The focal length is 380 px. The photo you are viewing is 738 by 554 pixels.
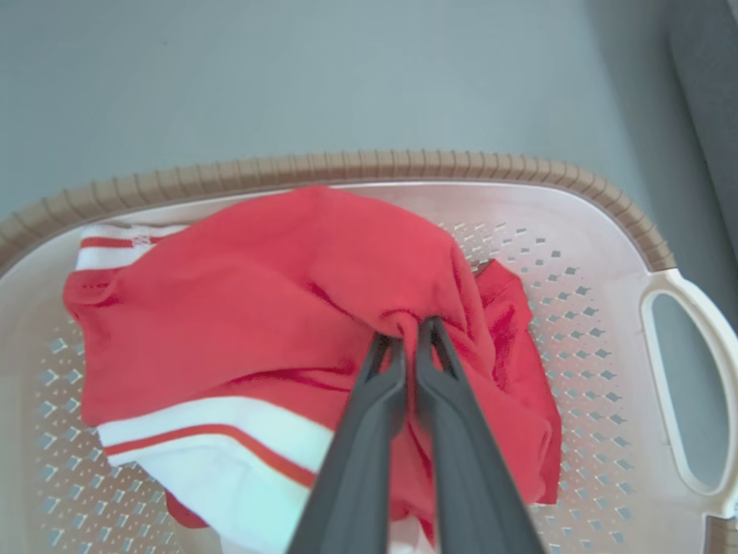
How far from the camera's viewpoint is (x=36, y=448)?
0.532 ft

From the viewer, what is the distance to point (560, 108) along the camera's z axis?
1.235 feet

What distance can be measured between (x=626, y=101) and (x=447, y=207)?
1.152 feet

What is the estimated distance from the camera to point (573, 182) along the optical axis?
0.17 m

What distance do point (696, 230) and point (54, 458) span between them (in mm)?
531

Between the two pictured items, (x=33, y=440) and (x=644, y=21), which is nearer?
(x=33, y=440)

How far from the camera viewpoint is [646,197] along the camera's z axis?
14.32 inches

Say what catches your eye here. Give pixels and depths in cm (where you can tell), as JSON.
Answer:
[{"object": "basket", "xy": [372, 166], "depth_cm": 16.1}, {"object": "clothing", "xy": [270, 293]}]

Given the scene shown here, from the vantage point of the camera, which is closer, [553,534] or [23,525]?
[23,525]

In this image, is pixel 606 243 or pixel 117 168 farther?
pixel 117 168

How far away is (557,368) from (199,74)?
345 millimetres

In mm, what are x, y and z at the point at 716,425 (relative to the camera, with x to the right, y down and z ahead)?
(336, 143, 320)

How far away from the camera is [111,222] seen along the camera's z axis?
14.6cm

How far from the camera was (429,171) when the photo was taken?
169 mm

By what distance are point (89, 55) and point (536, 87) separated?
392mm

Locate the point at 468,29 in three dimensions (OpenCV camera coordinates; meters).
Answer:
(0.100, -0.248, 0.374)

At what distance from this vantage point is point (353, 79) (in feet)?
1.11

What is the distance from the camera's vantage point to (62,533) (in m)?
0.17
